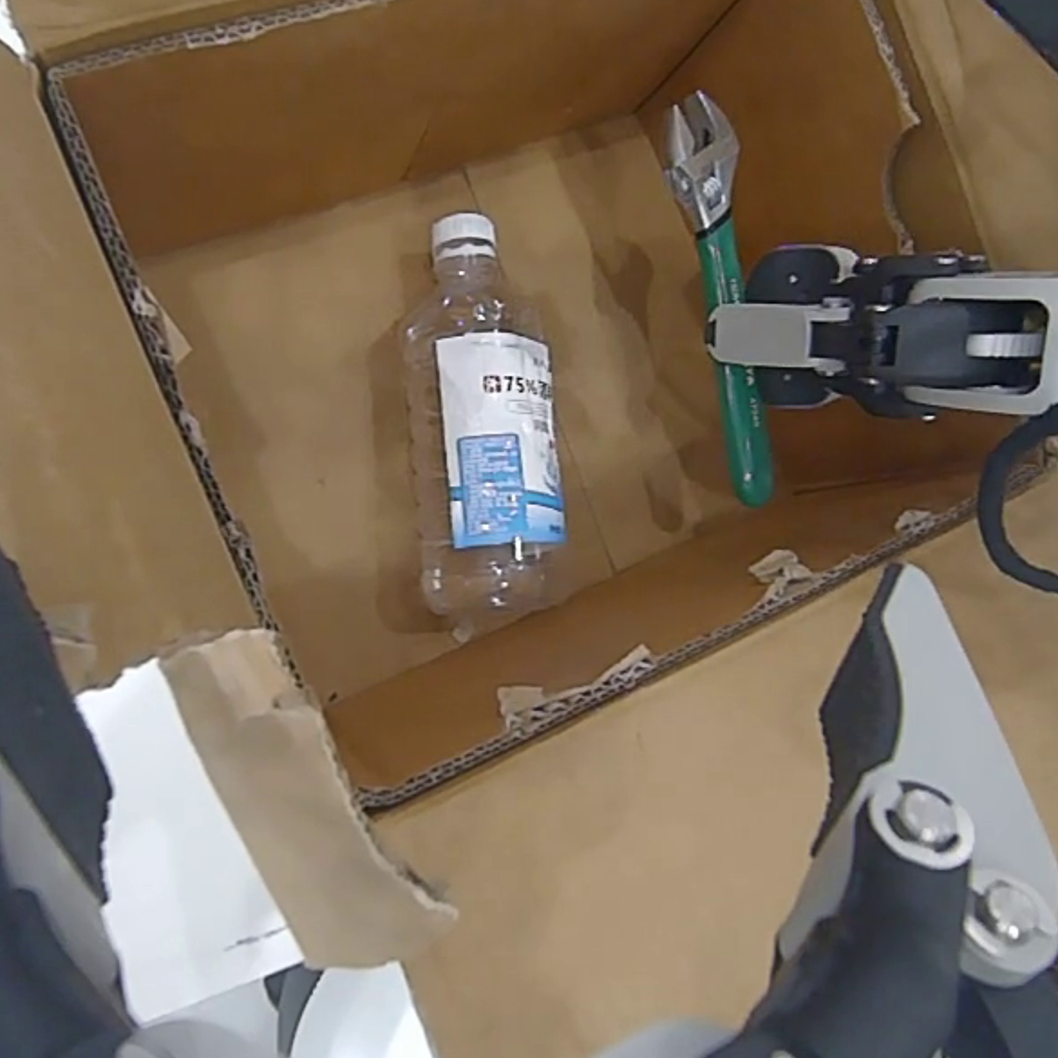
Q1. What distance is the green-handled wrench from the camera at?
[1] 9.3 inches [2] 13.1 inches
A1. 2

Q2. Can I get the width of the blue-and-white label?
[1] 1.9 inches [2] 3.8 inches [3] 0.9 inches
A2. 1

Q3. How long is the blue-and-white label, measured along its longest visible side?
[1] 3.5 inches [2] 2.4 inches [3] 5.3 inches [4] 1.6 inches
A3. 1

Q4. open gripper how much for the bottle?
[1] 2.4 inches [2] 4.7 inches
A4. 1

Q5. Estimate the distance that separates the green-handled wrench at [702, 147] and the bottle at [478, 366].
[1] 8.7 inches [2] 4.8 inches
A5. 2

